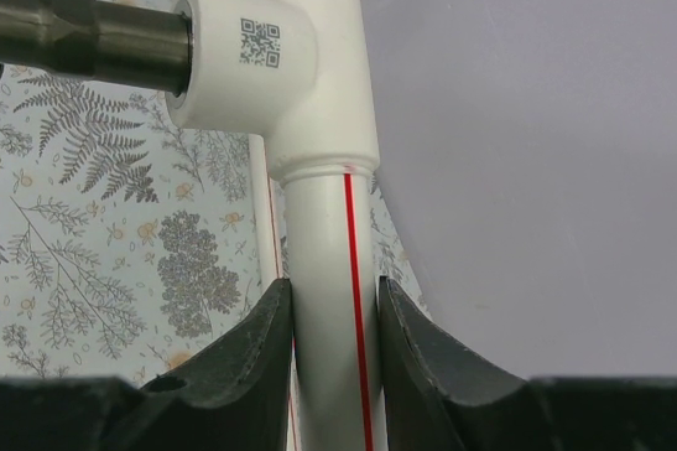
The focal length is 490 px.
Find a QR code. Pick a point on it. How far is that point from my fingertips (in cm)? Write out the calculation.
Where the fingertips would meet: at (336, 290), depth ≈ 14.9 cm
QR code: at (259, 36), depth ≈ 12.1 cm
Forward = object depth − fingertip depth = 12.1 − 14.9 = -2.8 cm
Right of the fingertips ≈ -1.9 cm
Down from the fingertips ≈ -6.7 cm
Distance = √(forward² + right² + down²) = √((-2.8)² + (-1.9)² + (-6.7)²) = 7.5 cm
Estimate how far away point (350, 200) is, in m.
0.133
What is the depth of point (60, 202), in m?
0.436
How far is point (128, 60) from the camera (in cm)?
11.4
